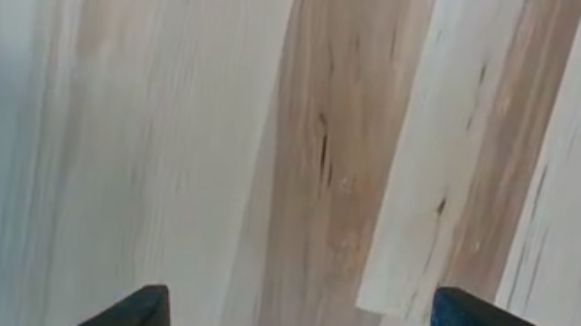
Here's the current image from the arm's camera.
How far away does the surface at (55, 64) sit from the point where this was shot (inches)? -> 7.8 in
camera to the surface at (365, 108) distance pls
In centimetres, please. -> 19.1 cm
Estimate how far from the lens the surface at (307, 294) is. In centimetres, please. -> 19.6 cm
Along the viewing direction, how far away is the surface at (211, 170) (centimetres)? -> 19.7 cm
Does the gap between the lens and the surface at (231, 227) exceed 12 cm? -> yes
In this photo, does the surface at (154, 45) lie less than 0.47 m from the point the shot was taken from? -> yes
